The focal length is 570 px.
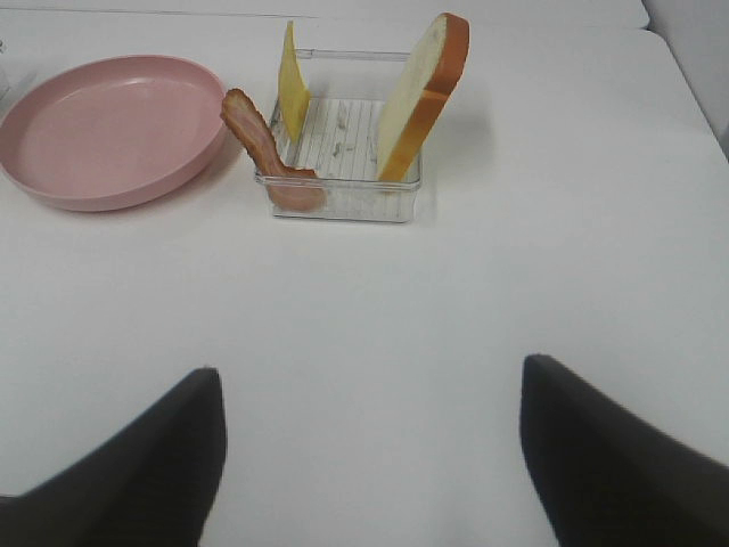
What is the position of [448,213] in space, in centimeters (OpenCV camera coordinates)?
(7.1, -3.3, 48.7)

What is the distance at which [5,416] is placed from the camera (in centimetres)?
37.5

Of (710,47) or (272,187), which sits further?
(710,47)

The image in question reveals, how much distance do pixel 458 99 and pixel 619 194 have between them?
0.614ft

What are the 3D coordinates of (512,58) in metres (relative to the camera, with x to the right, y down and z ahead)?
(0.163, -0.215, 0.634)

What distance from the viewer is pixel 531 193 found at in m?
0.501

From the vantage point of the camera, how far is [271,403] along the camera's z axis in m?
0.377

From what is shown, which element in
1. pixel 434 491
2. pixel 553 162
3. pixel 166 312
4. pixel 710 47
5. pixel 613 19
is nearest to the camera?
pixel 434 491

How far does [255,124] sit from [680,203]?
36.3 centimetres

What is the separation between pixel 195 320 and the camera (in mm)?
420

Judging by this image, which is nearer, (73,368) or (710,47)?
(73,368)

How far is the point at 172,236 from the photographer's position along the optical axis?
47.3cm

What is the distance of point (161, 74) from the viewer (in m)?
0.593

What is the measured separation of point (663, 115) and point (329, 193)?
353 millimetres

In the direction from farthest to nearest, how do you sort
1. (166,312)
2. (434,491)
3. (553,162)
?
(553,162)
(166,312)
(434,491)

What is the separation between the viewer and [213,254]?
46.0 cm

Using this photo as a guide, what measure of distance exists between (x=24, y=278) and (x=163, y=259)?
105 mm

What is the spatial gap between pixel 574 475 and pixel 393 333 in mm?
316

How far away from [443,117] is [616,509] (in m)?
0.519

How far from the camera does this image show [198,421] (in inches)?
3.98

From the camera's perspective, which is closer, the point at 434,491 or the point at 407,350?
the point at 434,491

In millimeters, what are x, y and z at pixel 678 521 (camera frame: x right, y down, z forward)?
(36, 31, 66)

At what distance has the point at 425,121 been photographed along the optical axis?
438 millimetres
